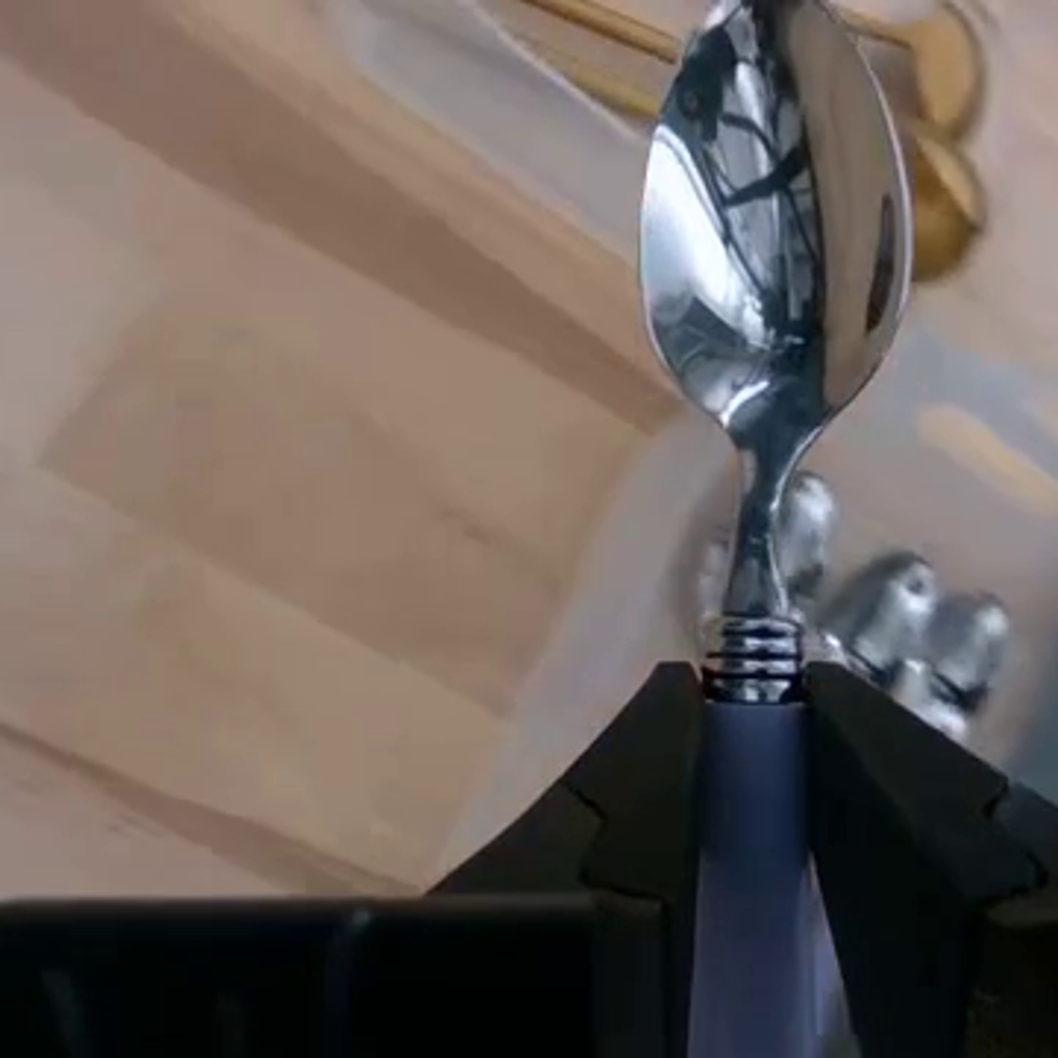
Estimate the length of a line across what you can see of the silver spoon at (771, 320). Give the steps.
True size ≈ 2.8 cm
Edge pixels: (648, 320), (897, 320)
Size in the image = 897 - 648 = 249 px
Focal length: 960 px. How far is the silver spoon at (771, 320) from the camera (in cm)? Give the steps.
Depth = focal length · true size / size in the image = 960 · 2.8 / 249 = 10.8 cm
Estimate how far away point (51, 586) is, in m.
0.19
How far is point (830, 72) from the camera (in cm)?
10.3
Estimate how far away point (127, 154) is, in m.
0.20
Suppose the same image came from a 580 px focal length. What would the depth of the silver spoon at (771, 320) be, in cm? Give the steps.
Depth = focal length · true size / size in the image = 580 · 2.8 / 249 = 6.5 cm
